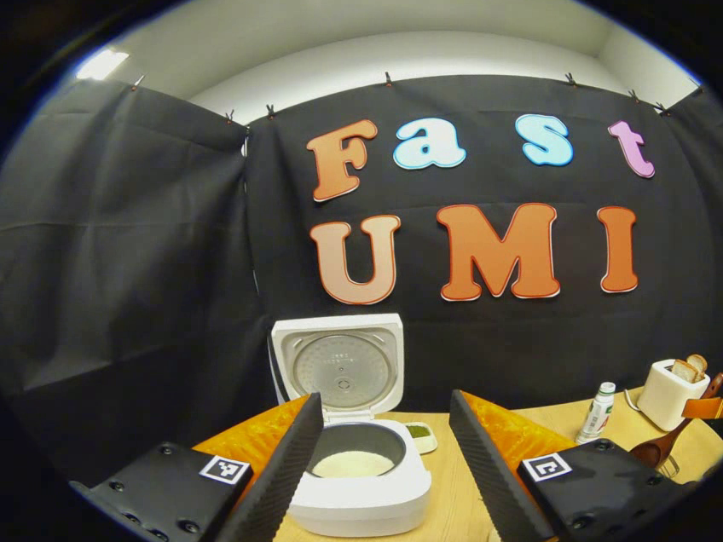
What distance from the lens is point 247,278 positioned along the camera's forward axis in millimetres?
1026

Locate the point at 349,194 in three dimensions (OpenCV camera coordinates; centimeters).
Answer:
(-4.6, -30.3, 91.9)

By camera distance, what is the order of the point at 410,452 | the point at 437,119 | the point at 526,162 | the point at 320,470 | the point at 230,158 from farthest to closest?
the point at 230,158
the point at 437,119
the point at 526,162
the point at 320,470
the point at 410,452

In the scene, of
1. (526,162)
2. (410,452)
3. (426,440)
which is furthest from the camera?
(526,162)

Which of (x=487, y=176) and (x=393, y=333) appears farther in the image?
(x=487, y=176)

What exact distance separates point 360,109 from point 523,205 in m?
0.751

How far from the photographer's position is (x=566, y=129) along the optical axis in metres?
0.592

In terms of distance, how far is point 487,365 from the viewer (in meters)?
0.710

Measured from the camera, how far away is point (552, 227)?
636 mm

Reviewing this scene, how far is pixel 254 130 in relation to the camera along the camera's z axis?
113.0 cm

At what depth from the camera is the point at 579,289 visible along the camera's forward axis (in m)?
0.594

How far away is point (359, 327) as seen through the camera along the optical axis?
0.444 m

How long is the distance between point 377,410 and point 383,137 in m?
0.953

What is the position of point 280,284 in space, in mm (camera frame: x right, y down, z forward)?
(-321, 56, 1048)

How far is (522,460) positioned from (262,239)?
1.133m

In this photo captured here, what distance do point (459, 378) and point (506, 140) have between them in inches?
34.52

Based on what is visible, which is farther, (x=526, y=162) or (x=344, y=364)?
(x=526, y=162)

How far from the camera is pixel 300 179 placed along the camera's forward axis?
3.347 feet

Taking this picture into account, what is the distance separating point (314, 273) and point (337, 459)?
2.414 ft

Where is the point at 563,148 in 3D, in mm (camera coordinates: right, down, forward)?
(622, -461, 605)

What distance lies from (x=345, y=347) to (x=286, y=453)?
0.391 meters

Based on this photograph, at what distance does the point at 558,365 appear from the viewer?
0.605 metres
